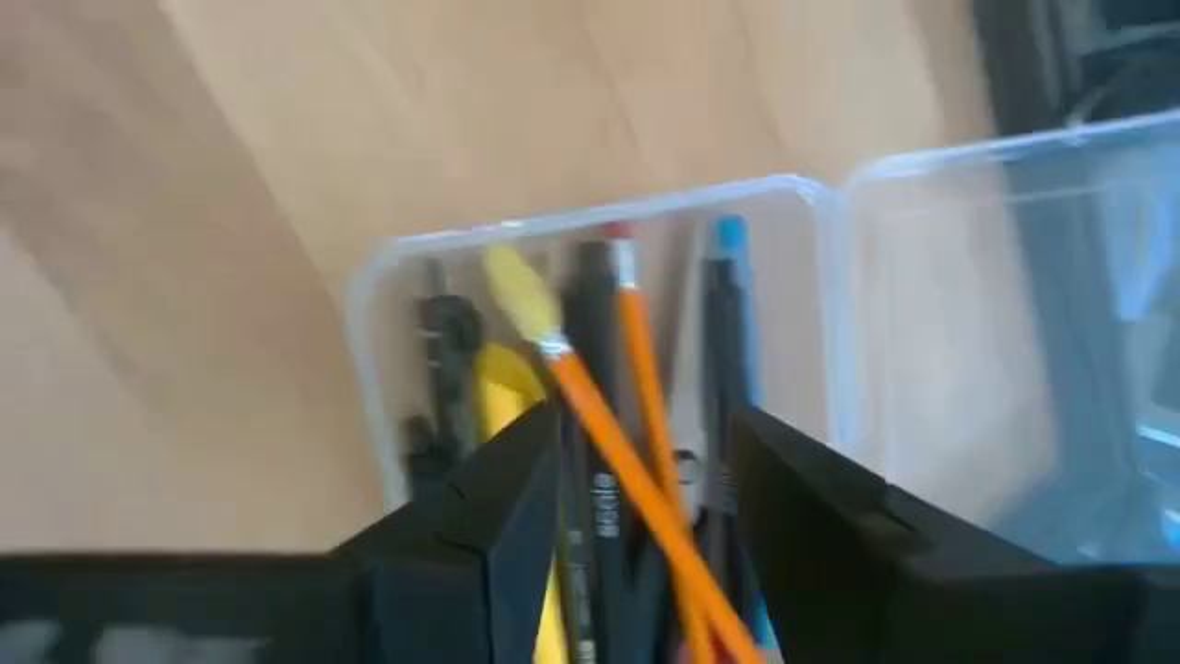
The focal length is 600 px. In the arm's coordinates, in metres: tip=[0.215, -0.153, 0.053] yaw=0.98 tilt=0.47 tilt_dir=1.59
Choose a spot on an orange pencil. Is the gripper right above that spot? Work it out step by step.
Orange pencil: at (642, 355)
Spot straight below the gripper: (545, 380)
Gap right in the picture ≈ 0.023 m
Gap up in the picture ≈ 0.007 m
Picture right, in the arm's axes = (cos(yaw), sin(yaw)) = (cos(0.98), sin(0.98)) = (0.557, 0.830)
Picture up, in the arm's axes = (-sin(yaw), cos(yaw)) = (-0.830, 0.557)
Move = gap right * picture right + gap up * picture up = 0.023 * (0.557, 0.830) + 0.007 * (-0.830, 0.557) = (0.007, 0.023) m
Goal = tip + move = (0.215, -0.153) + (0.007, 0.023) = (0.222, -0.130) m
Length of the move = sqrt(0.007^2 + 0.023^2) = 0.024 m
Lined up (within 0.02 m)? 0.024 >= 0.02, so no
